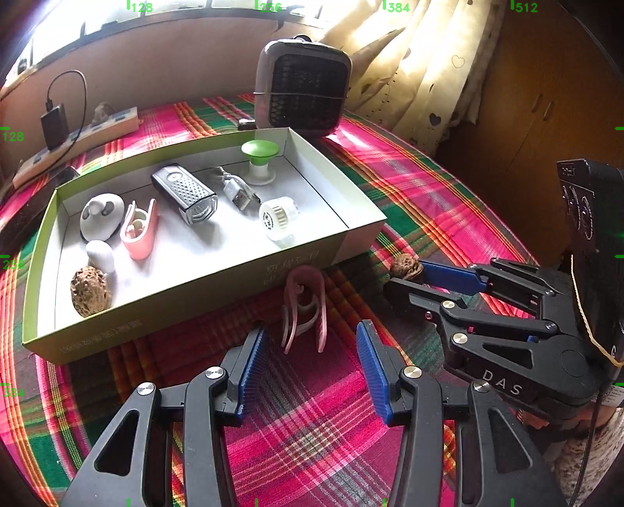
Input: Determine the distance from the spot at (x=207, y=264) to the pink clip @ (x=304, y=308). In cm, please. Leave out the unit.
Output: 6.7
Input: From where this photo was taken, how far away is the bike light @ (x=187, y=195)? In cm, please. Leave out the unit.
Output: 14.5
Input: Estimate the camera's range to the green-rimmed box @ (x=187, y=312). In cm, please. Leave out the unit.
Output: 11.1
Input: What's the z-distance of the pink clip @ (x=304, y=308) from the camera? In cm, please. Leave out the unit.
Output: 13.4
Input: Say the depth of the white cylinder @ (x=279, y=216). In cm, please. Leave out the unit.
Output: 14.7
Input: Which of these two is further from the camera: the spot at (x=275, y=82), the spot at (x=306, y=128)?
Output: spot at (x=306, y=128)
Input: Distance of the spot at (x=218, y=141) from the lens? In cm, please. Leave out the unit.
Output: 18.6
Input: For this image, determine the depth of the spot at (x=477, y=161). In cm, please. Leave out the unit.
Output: 69.4
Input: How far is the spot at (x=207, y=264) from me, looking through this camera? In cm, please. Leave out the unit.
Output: 14.3
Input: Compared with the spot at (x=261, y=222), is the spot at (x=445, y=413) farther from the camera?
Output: no
